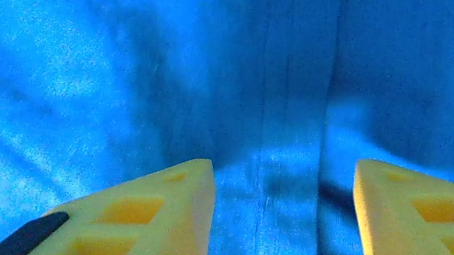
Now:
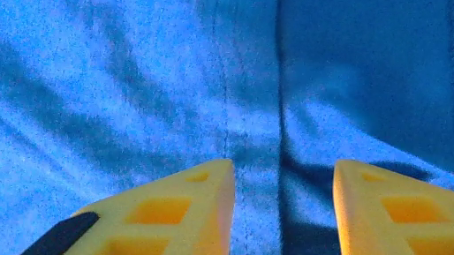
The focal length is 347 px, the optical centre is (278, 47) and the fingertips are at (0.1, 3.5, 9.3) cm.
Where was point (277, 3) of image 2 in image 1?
[338, 20]
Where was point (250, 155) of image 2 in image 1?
[286, 186]
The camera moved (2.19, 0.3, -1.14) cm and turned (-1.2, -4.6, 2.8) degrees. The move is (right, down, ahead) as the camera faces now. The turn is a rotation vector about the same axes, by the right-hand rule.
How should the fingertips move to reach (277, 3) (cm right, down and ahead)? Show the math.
In image 1: (338, 20)
Lens distortion: small
Corrected for the turn = (338, 20) rotated by (1.2, 4.6, -2.8) degrees = (366, 8)
Parallax in x = 366 - 277 = 89 px
Pixels from centre = 366 - 278 = 88 px
Depth = (focal length * move right - pixels from centre * move ahead) / parallax = (347 * 2.19 - 88 * (-1.14)) / 89 = (759.93 - (-100.32)) / 89 = 860.25 / 89 = 9.7 cm
Right of the camera = (x - centre x) * depth / focal length = (277 - 278) * 9.7 / 347 = 0.0 cm
Down from the camera = (y - centre y) * depth / focal length = (3 - 47) * 9.7 / 347 = -1.2 cm
From the fingertips = (right, down, depth) - fingertips = (0.0, -1.2, 9.7) - (0.1, 3.5, 9.3) = (-0.1, -4.7, 0.4) cm
Would closing now pinch that exact spot? no
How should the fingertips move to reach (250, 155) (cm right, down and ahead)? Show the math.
In image 1: (286, 186)
Lens distortion: small
Corrected for the turn = (286, 186) rotated by (1.2, 4.6, -2.8) degrees = (320, 177)
Parallax in x = 320 - 250 = 70 px
Pixels from centre = 320 - 278 = 42 px
Depth = (focal length * move right - pixels from centre * move ahead) / parallax = (347 * 2.19 - 42 * (-1.14)) / 70 = (759.93 - (-47.88)) / 70 = 807.81 / 70 = 11.5 cm
Right of the camera = (x - centre x) * depth / focal length = (250 - 278) * 11.5 / 347 = -0.9 cm
Down from the camera = (y - centre y) * depth / focal length = (155 - 47) * 11.5 / 347 = 3.6 cm
From the fingertips = (right, down, depth) - fingertips = (-0.9, 3.6, 11.5) - (0.1, 3.5, 9.3) = (-1.0, 0.1, 2.2) cm
Would closing now pinch that exact spot? no
